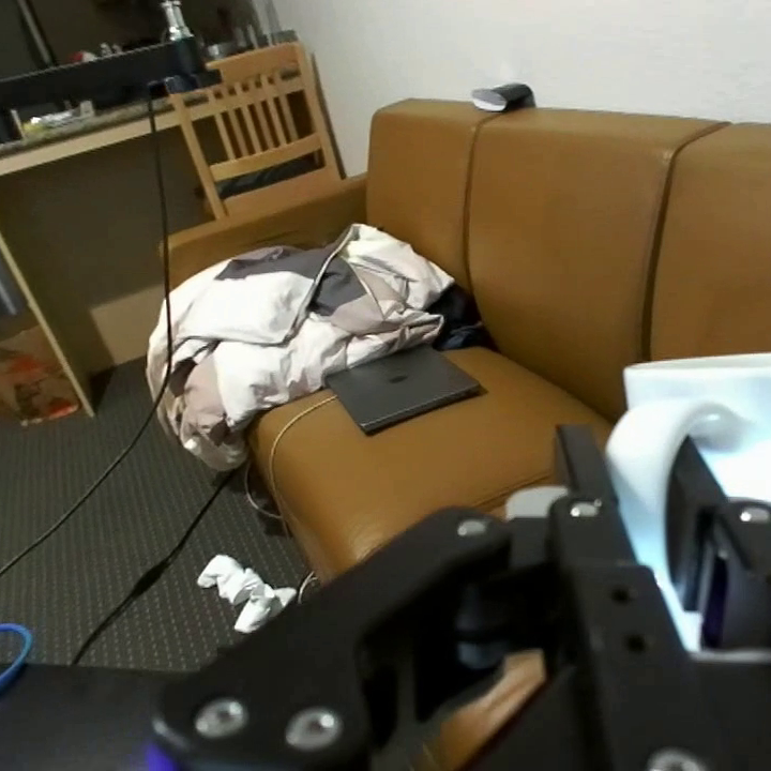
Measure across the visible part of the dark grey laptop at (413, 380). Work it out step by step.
Actual span: about 22.0 cm
Opposite edges: (345, 406), (455, 365)
Span in the image = sqrt((455 - 345)^2 + (406 - 365)^2) = 117 px
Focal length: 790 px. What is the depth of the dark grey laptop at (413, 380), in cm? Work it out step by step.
Distance from the camera = focal length * actual span / span in the image = 790 * 22.0 / 117 = 148.5 cm
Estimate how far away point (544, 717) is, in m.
0.086
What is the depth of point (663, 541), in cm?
14.9
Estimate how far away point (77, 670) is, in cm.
58.4
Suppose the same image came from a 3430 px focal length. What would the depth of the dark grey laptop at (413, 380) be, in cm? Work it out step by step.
Distance from the camera = focal length * actual span / span in the image = 3430 * 22.0 / 117 = 645.0 cm
